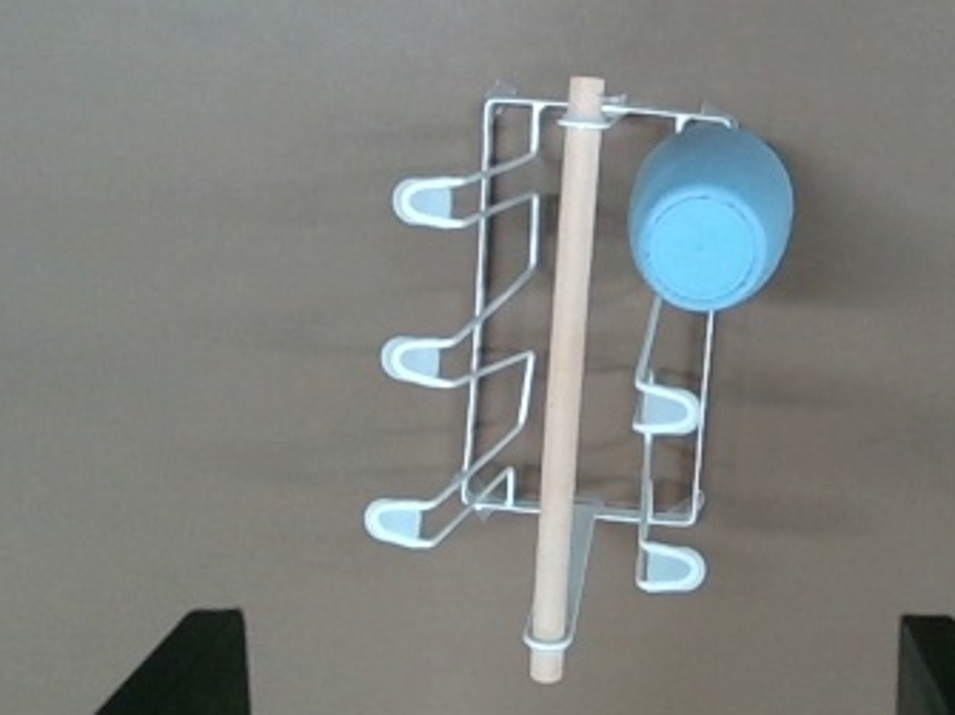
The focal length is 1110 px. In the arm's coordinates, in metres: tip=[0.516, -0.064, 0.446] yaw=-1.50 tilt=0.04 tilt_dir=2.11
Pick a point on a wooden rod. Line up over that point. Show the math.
Wooden rod: at (565, 363)
Going straight down, the gripper lands at: (656, 289)
Gap right in the image ~ -0.031 m
Gap up in the image ~ -0.008 m
Image right, in the arm's axes = (cos(yaw), sin(yaw)) = (cos(-1.50), sin(-1.50)) = (0.071, -0.997)
Image up, in the arm's axes = (-sin(yaw), cos(yaw)) = (0.997, 0.071)
Move = gap right * image right + gap up * image up = -0.031 * (0.071, -0.997) + (-0.008) * (0.997, 0.071) = (-0.010, 0.030) m
New position = tip + move = (0.516, -0.064) + (-0.010, 0.030) = (0.506, -0.034) m
Distance to move = sqrt((-0.010)**2 + 0.030**2) = 0.032 m
Lined up before the move (within 0.02 m)? 0.032 >= 0.02, so no
